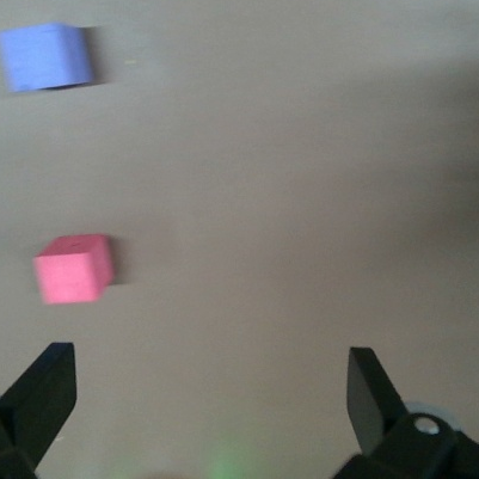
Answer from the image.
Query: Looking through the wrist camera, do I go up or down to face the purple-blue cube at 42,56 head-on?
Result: Up.
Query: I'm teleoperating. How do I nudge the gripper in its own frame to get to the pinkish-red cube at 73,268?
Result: 176 millimeters to the left / 46 millimeters down / 343 millimeters forward.
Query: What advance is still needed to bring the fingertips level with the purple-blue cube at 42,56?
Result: 302 millimeters.
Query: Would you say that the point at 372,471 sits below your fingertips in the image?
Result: Yes.
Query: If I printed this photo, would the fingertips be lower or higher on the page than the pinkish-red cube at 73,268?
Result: Lower.
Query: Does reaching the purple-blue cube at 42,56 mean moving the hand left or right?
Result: Left.
